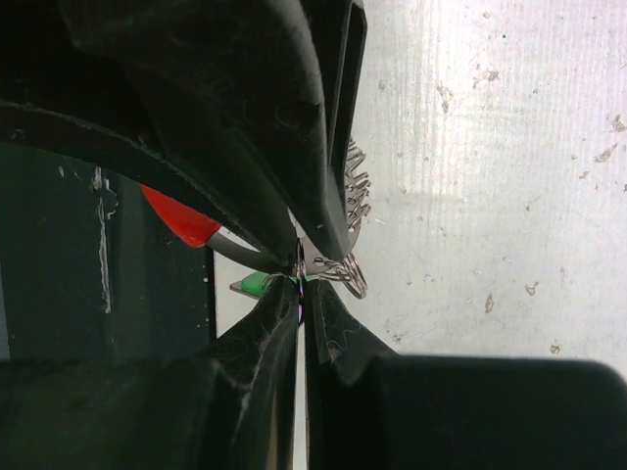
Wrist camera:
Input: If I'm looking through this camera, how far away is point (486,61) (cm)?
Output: 21.8
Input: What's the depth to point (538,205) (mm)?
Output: 226
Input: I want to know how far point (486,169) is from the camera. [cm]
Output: 22.6
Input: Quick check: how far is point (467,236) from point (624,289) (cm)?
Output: 8.8
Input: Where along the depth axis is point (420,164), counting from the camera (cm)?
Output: 22.9
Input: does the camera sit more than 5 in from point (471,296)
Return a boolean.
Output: True
